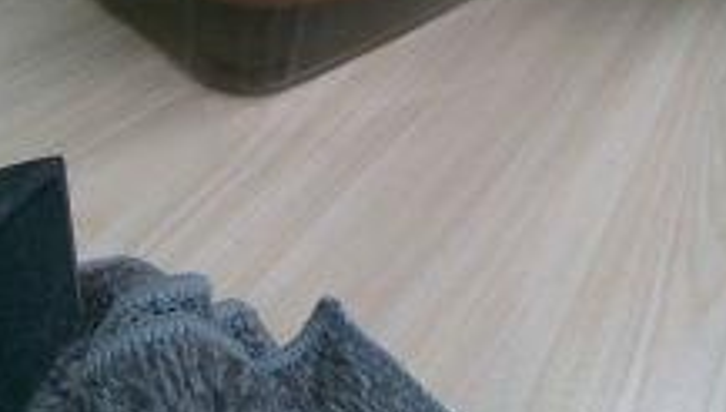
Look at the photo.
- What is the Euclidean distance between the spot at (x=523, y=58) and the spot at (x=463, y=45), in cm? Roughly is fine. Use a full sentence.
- The estimated distance from the spot at (x=463, y=45) to the spot at (x=523, y=58) is 3 cm.
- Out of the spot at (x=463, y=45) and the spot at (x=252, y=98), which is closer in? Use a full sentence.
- Of the spot at (x=463, y=45) and the spot at (x=252, y=98), the one in front from the camera's view is the spot at (x=252, y=98).
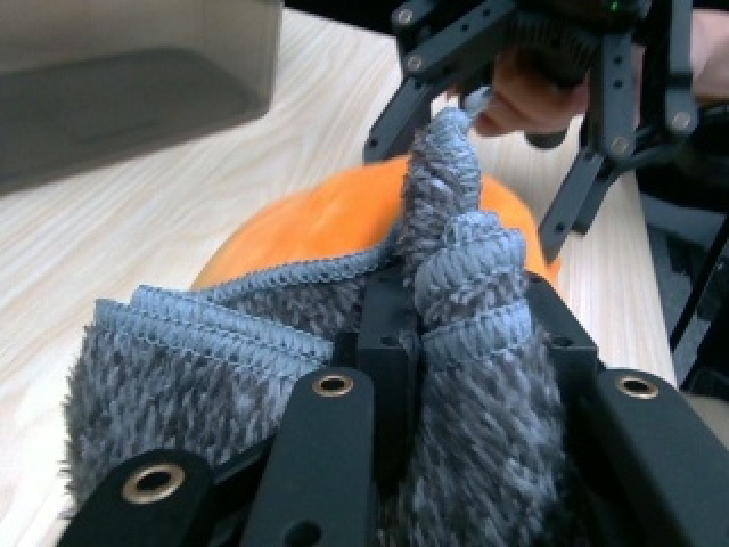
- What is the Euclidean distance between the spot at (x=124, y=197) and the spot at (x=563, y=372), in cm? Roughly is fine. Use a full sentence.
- The estimated distance from the spot at (x=563, y=372) to the spot at (x=124, y=197) is 26 cm.
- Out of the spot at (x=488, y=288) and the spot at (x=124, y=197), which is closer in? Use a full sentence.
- Of the spot at (x=488, y=288) and the spot at (x=124, y=197), the one in front from the camera's view is the spot at (x=488, y=288).
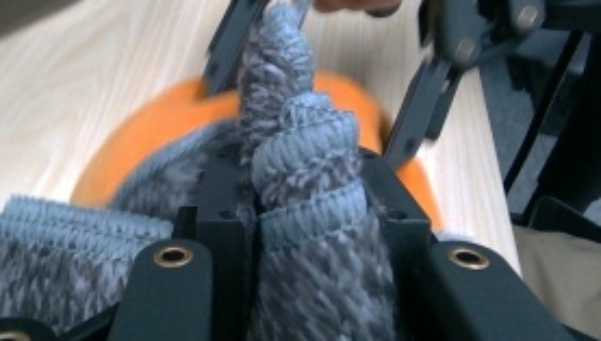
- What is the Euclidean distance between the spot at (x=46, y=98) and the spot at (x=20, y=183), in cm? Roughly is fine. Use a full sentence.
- The estimated distance from the spot at (x=20, y=183) to the spot at (x=46, y=98) is 6 cm.
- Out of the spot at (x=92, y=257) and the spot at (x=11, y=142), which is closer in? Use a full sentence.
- Of the spot at (x=92, y=257) and the spot at (x=11, y=142), the one in front from the camera's view is the spot at (x=92, y=257).
